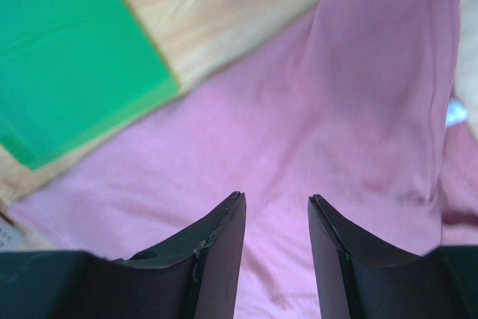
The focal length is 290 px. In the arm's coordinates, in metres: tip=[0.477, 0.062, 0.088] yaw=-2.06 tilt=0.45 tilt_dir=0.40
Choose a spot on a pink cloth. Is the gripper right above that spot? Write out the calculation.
Pink cloth: pixel (315, 121)
Going straight down, the gripper lands at: (312, 132)
Gap right in the image ~ 0.001 m
Gap up in the image ~ 0.009 m
Image right, in the arm's axes = (cos(yaw), sin(yaw)) = (cos(-2.06), sin(-2.06)) = (-0.470, -0.883)
Image up, in the arm's axes = (-sin(yaw), cos(yaw)) = (0.883, -0.470)
Move = gap right * image right + gap up * image up = 0.001 * (-0.470, -0.883) + 0.009 * (0.883, -0.470) = (0.007, -0.005) m
New position = tip + move = (0.477, 0.062) + (0.007, -0.005) = (0.484, 0.057) m
Distance to move = sqrt(0.007**2 + (-0.005)**2) = 0.009 m
Lined up (within 0.02 m)? 0.009 < 0.02, so yes
